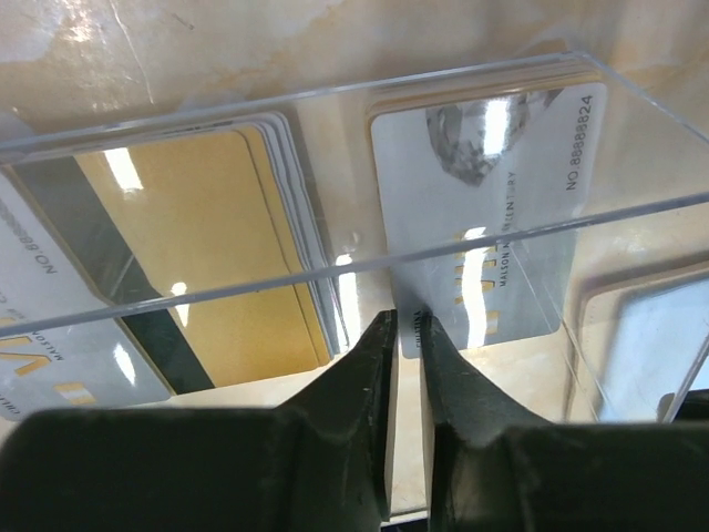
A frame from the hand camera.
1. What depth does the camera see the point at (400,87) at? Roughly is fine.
11 centimeters
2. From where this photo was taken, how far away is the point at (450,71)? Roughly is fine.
11 centimeters
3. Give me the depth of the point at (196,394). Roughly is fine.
17 centimeters
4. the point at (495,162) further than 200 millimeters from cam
no
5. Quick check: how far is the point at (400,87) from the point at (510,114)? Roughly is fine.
3 centimeters
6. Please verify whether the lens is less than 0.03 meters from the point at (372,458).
no
